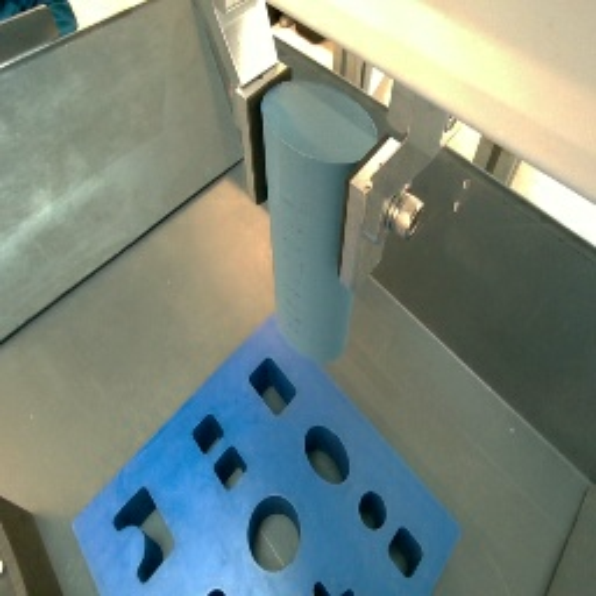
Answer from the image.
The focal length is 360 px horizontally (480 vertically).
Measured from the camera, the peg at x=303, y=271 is 0.139 metres away.
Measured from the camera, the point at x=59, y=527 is 0.344 metres away.
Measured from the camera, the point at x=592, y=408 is 0.335 metres away.
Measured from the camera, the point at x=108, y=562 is 0.286 metres away.
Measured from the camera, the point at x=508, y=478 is 0.361 metres away.
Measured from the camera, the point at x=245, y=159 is 0.140 metres away.
